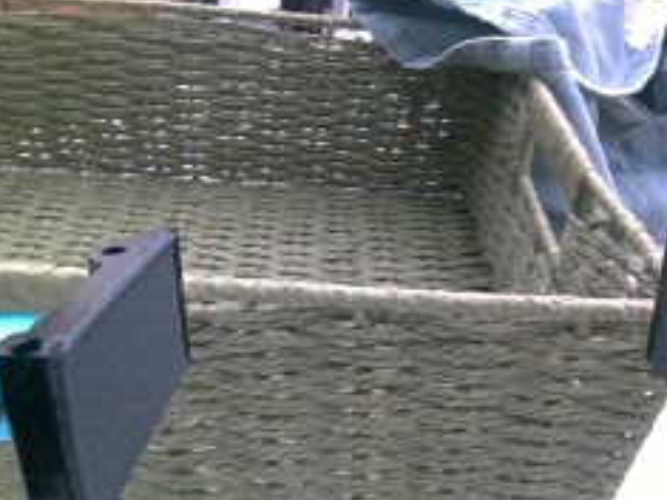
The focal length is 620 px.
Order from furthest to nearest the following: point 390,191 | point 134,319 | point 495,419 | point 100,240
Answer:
point 390,191
point 100,240
point 495,419
point 134,319

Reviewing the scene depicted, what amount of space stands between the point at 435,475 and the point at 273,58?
0.27m

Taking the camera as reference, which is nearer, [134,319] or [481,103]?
[134,319]

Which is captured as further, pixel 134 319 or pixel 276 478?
pixel 276 478

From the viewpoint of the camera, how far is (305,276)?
0.35 meters

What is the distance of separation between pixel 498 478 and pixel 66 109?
33.3 cm

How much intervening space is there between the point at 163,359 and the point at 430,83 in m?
0.32

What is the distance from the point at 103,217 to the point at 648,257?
31.4cm

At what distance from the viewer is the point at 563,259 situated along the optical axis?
247 mm

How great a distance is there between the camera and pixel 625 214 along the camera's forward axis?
7.93 inches

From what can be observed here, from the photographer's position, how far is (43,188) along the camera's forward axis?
41.2cm

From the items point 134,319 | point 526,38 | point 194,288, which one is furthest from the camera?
point 526,38

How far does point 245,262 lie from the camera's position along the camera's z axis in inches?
14.20

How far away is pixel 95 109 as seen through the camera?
1.277ft

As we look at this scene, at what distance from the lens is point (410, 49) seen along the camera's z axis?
358 mm

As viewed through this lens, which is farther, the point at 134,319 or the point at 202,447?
the point at 202,447

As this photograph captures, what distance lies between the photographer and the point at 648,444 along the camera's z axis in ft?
0.89

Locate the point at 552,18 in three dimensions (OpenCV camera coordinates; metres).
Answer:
(0.120, -0.127, 0.332)

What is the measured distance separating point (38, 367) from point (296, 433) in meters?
0.13

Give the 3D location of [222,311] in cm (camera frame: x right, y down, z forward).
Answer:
(-2.8, 1.6, 16.0)

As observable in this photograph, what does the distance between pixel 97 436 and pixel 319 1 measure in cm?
156.2

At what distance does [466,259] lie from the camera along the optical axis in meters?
0.37

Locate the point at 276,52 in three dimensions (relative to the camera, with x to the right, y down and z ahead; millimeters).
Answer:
(-33, -118, 371)
